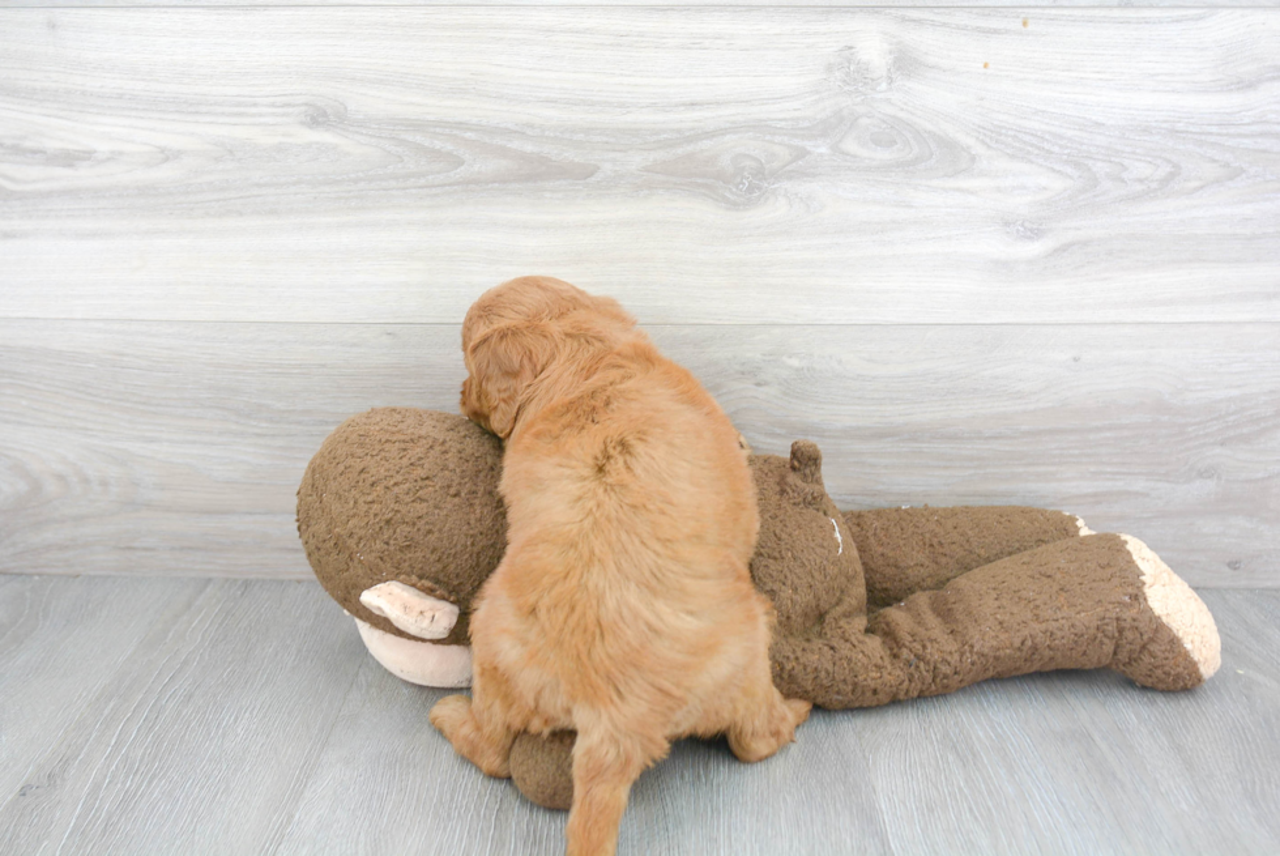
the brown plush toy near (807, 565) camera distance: 80 cm
